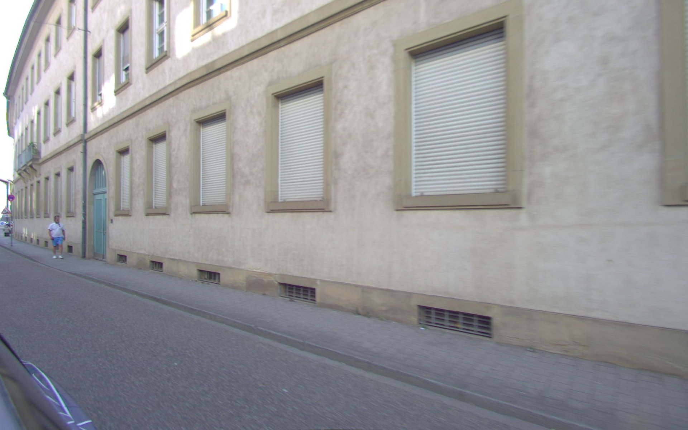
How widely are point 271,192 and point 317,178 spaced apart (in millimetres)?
1076

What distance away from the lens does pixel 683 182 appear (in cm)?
325

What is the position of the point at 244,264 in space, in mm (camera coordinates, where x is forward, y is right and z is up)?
(7373, -1949, -1017)

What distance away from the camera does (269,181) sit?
688 cm

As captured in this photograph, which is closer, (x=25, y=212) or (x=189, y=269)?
(x=189, y=269)

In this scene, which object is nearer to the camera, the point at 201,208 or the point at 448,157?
the point at 448,157

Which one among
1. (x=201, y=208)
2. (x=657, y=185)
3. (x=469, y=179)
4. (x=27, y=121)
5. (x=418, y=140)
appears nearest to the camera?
(x=657, y=185)

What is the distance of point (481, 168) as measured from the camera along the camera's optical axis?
458 centimetres

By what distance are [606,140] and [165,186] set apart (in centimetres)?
975

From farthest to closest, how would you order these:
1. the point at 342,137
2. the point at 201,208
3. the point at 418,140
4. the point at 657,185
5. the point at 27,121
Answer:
the point at 27,121
the point at 201,208
the point at 342,137
the point at 418,140
the point at 657,185

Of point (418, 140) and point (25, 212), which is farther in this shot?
point (25, 212)

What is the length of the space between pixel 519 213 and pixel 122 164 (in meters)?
13.1

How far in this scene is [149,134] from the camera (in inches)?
412

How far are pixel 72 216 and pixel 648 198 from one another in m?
19.5

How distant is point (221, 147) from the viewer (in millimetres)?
8230

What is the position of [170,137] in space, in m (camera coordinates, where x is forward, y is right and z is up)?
(9.49, -4.46, 1.98)

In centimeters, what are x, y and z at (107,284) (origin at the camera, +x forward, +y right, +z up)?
(877, -567, -169)

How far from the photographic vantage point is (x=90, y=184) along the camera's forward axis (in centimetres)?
1493

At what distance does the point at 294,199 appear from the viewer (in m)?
6.74

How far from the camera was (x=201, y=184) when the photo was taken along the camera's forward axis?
28.9ft

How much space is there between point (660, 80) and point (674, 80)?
103 mm

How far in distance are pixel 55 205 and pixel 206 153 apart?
15528 millimetres

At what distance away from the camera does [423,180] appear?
200 inches
